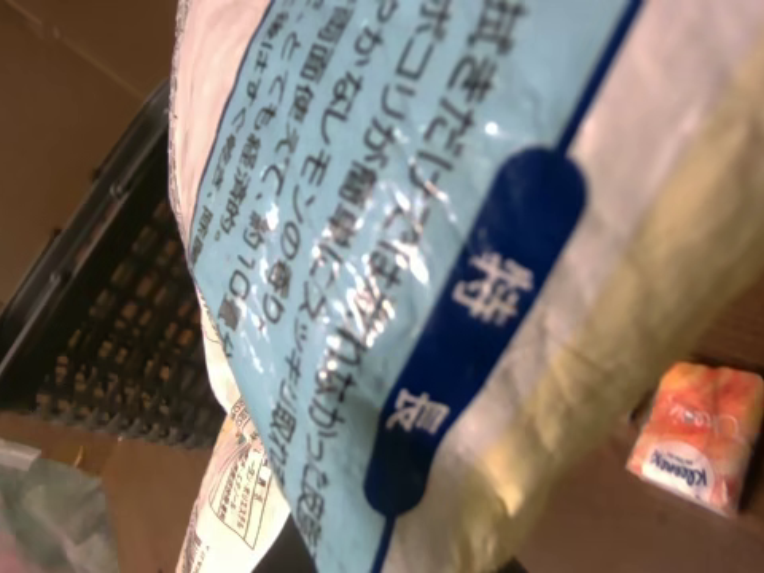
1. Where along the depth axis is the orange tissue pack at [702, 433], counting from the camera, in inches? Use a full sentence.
The camera is separated from the orange tissue pack at [702, 433] by 10.8in.
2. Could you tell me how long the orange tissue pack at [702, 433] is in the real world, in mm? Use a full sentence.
Measured end to end, the orange tissue pack at [702, 433] is approximately 75mm.
